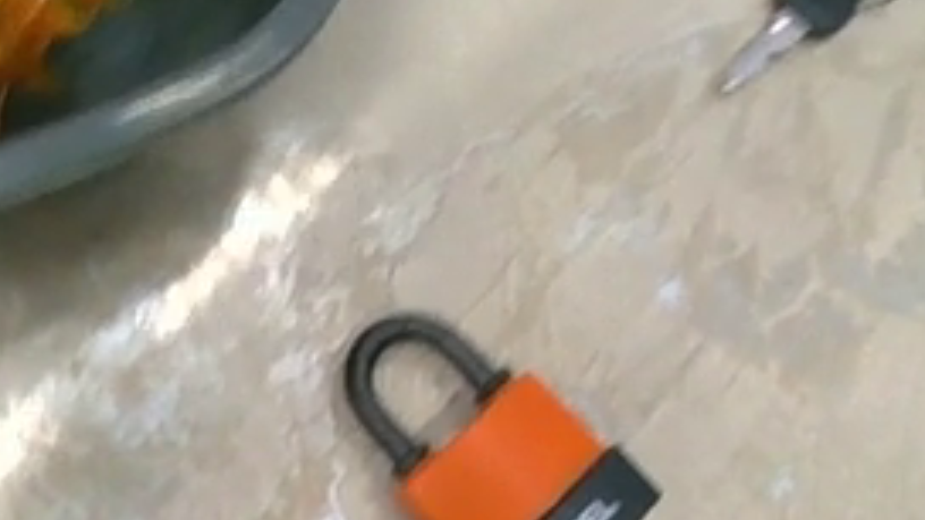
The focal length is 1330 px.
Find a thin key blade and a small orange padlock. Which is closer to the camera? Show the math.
Thin key blade: pixel (783, 28), depth: about 34.6 cm
Small orange padlock: pixel (525, 501), depth: about 28.3 cm
Comparison: 28.3 < 34.6
Answer: small orange padlock
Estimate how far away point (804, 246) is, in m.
0.339
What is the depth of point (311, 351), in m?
0.300
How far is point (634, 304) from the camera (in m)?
0.324
